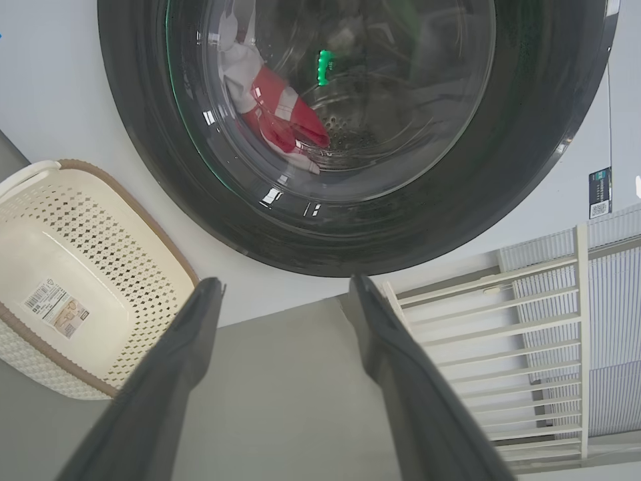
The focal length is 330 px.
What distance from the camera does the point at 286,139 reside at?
43.7 cm

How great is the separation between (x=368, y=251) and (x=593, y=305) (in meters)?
1.614

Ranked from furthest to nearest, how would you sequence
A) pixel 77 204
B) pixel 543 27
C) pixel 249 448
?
pixel 249 448
pixel 77 204
pixel 543 27

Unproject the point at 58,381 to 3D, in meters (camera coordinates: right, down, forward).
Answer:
(-0.284, 0.153, 0.310)

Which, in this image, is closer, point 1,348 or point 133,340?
point 1,348

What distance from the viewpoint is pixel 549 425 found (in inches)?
72.77

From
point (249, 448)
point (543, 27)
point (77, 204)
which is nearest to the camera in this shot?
point (543, 27)

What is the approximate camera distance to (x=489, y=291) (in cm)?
150.8

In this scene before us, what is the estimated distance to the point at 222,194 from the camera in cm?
40.7

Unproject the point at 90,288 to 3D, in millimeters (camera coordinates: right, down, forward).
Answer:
(-349, 72, 451)

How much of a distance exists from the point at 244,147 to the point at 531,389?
1930 mm

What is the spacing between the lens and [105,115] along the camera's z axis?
1.201ft

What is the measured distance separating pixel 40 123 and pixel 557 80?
21.85 inches

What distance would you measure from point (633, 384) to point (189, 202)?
2.412m

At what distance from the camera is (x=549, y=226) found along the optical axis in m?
0.397

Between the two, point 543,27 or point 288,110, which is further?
point 288,110

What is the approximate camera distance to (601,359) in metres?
1.679

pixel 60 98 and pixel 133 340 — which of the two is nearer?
pixel 60 98

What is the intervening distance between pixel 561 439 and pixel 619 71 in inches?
90.89

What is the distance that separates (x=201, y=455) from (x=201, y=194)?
19.12 inches

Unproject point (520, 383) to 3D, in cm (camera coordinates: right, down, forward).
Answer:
(102.6, 73.9, 171.7)

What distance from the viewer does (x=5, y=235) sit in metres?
0.357

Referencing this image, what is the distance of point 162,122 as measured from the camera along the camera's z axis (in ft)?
1.183
